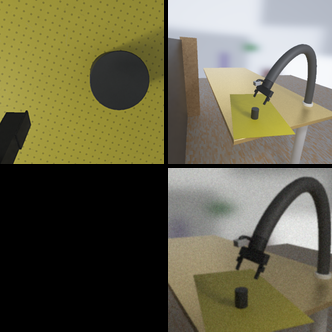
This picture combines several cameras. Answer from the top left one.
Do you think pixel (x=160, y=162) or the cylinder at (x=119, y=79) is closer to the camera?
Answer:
The cylinder at (x=119, y=79).
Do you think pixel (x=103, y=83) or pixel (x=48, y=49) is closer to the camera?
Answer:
Pixel (x=103, y=83).
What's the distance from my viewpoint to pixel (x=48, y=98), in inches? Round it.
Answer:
10 inches.
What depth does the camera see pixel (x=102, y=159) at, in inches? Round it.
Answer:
10 inches.
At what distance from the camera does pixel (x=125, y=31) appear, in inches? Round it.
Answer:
9 inches.
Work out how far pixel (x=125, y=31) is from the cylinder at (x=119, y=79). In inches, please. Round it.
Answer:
3 inches.
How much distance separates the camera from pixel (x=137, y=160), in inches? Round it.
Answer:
10 inches.
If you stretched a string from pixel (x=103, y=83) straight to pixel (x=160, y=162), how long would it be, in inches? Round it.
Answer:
6 inches.
